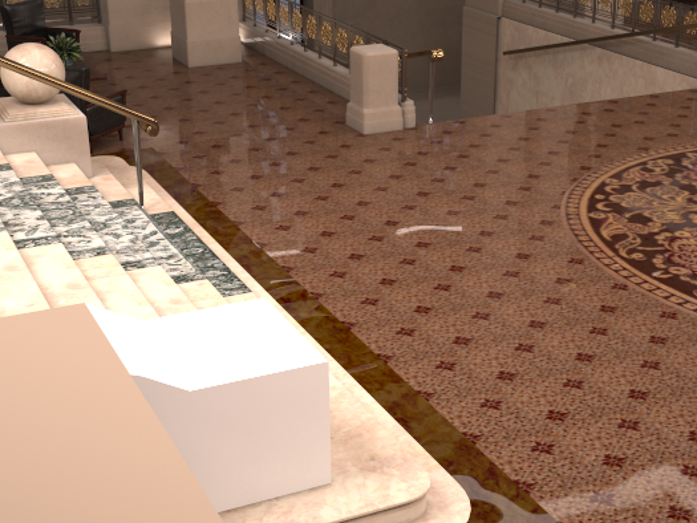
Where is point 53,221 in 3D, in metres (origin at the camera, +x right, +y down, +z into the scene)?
(-1.96, -0.26, 7.90)

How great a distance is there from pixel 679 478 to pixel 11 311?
350cm

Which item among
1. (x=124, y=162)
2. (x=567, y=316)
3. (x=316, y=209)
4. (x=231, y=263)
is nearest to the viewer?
(x=567, y=316)

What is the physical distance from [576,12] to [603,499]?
38.4 feet

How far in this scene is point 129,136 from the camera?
470 inches

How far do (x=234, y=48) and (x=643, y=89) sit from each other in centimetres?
524

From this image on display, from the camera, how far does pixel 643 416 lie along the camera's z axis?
6.51 metres

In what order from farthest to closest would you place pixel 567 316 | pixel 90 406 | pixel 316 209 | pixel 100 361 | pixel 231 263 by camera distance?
pixel 316 209 > pixel 231 263 > pixel 567 316 > pixel 100 361 > pixel 90 406

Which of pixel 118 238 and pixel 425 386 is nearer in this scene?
pixel 425 386

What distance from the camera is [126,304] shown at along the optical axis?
6.61 meters

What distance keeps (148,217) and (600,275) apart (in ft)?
11.0

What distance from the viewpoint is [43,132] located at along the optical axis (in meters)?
9.40

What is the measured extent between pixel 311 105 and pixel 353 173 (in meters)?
2.50

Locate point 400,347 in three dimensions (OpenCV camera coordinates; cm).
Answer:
(33, 54, 737)

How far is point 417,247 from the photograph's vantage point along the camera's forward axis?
8976mm

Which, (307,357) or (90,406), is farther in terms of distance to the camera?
(307,357)

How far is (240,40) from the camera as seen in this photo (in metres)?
16.2

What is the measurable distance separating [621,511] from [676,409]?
1143 millimetres

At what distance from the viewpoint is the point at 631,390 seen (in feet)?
22.3

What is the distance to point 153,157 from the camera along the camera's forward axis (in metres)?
11.2

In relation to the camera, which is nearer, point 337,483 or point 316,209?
point 337,483

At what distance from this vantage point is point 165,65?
48.9 ft

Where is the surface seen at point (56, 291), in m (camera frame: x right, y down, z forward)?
(-1.60, 0.17, 6.48)
